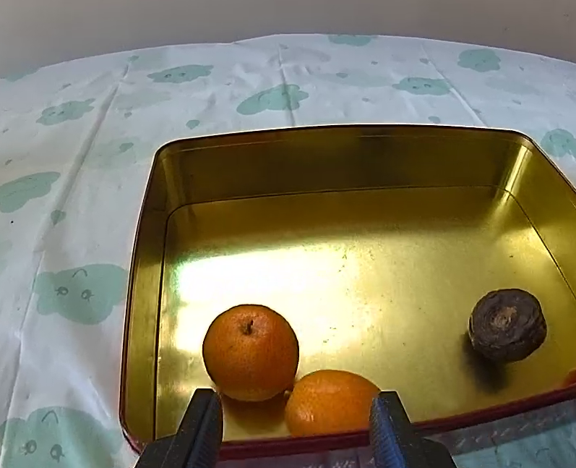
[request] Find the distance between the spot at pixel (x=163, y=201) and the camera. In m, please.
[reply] 0.249 m
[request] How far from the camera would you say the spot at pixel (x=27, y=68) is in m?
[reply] 0.600 m
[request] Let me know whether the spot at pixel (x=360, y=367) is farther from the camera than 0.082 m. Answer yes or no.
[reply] yes
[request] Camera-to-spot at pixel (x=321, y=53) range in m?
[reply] 0.464 m
